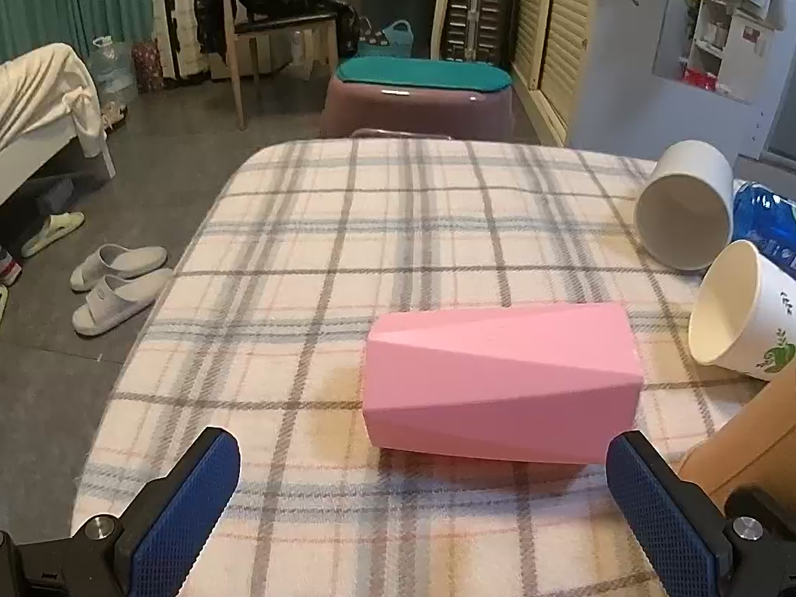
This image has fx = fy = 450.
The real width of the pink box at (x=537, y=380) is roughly 2.2 inches.
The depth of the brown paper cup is 3.8 inches.
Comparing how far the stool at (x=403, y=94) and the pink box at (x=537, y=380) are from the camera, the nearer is the pink box.
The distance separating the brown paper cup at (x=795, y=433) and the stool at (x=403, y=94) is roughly 27.2 inches.
